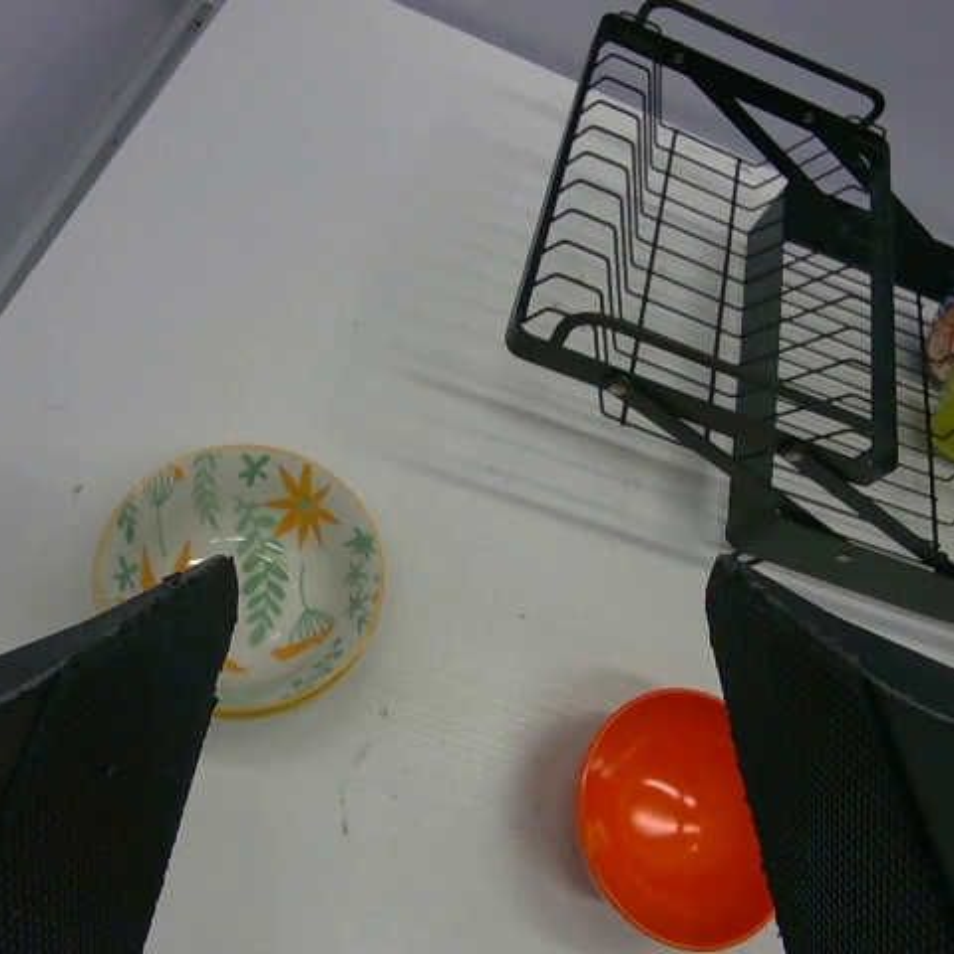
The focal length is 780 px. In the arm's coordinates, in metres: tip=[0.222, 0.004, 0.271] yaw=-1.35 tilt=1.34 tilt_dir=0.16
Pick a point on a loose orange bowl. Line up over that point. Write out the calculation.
Loose orange bowl: pixel (672, 815)
Going straight down, the gripper lands at: (333, 781)
Offset right in the picture ≈ 0.166 m
Offset up in the picture ≈ -0.013 m
Picture right, in the arm's axes = (cos(yaw), sin(yaw)) = (cos(-1.35), sin(-1.35)) = (0.219, -0.976)
Picture up, in the arm's axes = (-sin(yaw), cos(yaw)) = (0.976, 0.219)
Move = offset right × picture right + offset up × picture up = 0.166 × (0.219, -0.976) + (-0.013) × (0.976, 0.219) = (0.024, -0.165) m
New position = tip + move = (0.222, 0.004) + (0.024, -0.165) = (0.246, -0.161) m
Distance to move = √(0.024² + (-0.165)²) = 0.167 m
Lined up before moving (within 0.02 m)? 0.167 ≥ 0.02, so no
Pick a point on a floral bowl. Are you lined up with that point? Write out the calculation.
Floral bowl: pixel (285, 547)
Going straight down, the gripper lands at: (333, 781)
Offset right in the picture ≈ -0.038 m
Offset up in the picture ≈ 0.106 m
Picture right, in the arm's axes = (cos(yaw), sin(yaw)) = (cos(-1.35), sin(-1.35)) = (0.219, -0.976)
Picture up, in the arm's axes = (-sin(yaw), cos(yaw)) = (0.976, 0.219)
Move = offset right × picture right + offset up × picture up = -0.038 × (0.219, -0.976) + 0.106 × (0.976, 0.219) = (0.095, 0.060) m
New position = tip + move = (0.222, 0.004) + (0.095, 0.060) = (0.317, 0.064) m
Distance to move = √(0.095² + 0.060²) = 0.112 m
Lined up (within 0.02 m)? 0.112 ≥ 0.02, so no
